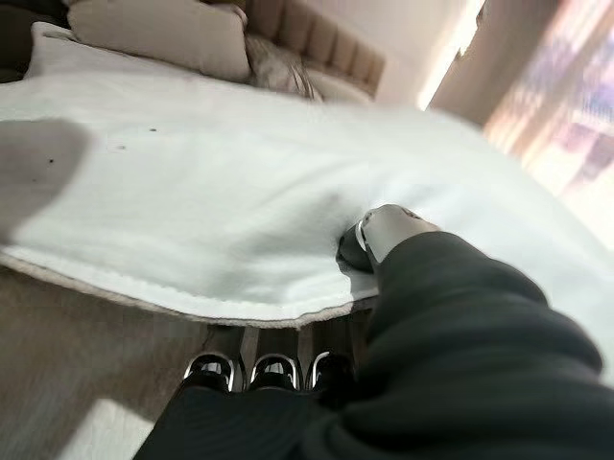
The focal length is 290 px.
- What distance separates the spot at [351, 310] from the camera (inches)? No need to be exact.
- Its depth is about 4 inches.
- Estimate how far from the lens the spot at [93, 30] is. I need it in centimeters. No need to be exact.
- The depth is 86 centimeters.
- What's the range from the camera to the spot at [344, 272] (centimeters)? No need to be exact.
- I'd say 12 centimeters.
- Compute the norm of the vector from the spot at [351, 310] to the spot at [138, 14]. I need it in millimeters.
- Roughly 1237 millimeters in a straight line.
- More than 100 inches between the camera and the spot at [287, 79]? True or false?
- false
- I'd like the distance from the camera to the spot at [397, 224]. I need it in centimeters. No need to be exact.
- The camera is 9 centimeters from the spot at [397, 224].
